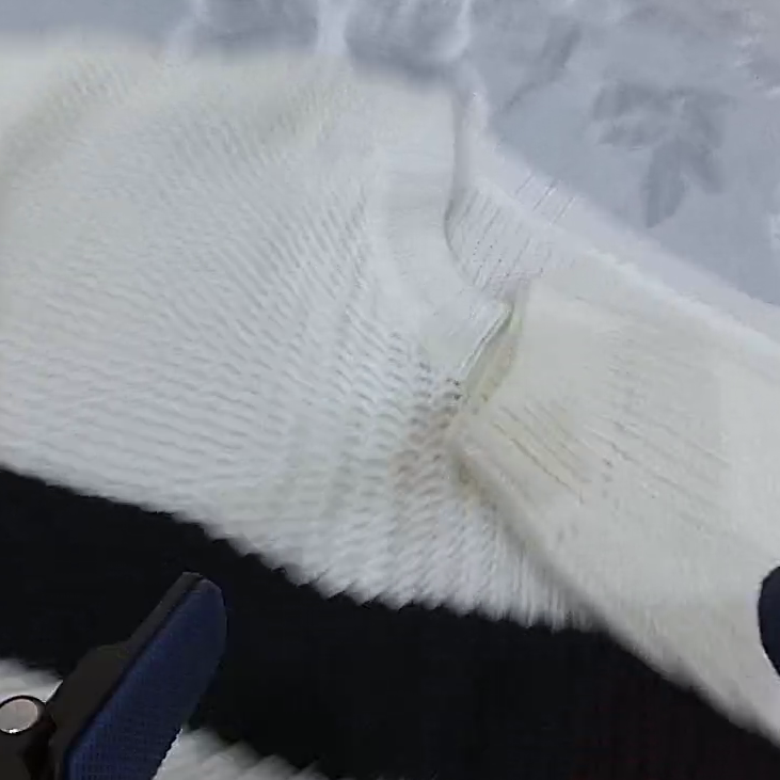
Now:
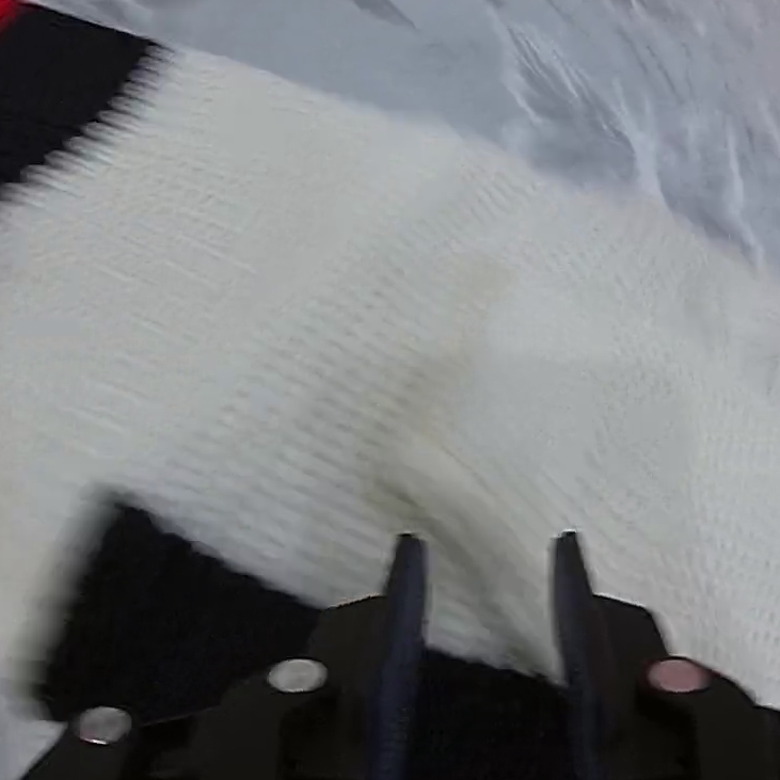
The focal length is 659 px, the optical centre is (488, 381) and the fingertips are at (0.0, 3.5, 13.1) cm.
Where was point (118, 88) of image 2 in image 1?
out of view
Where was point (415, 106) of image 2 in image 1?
[60, 30]
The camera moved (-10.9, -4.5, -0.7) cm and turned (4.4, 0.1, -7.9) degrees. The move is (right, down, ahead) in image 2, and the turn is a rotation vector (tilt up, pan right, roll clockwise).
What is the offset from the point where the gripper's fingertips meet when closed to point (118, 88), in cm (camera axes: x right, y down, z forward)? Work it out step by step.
Match in image 1: out of view, so can't triangulate
Estimated depth ≈ 14.6 cm
Right of the camera ≈ -10.1 cm
Down from the camera ≈ -8.0 cm
Offset = (right, down, depth) - fingertips = (-10.1, -8.0, 14.6) - (0.0, 3.5, 13.1) = (-10.1, -11.5, 1.5) cm
Between the fingers? no
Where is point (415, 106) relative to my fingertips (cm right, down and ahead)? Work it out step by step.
Match in image 1: (60, 30)
Lens distortion: too large to triangulate
Estimated depth ≈ 20.6 cm
Right of the camera ≈ -2.4 cm
Down from the camera ≈ -9.2 cm
Offset = (right, down, depth) - fingertips = (-2.4, -9.2, 20.6) - (0.0, 3.5, 13.1) = (-2.4, -12.7, 7.5) cm
Between the fingers? no
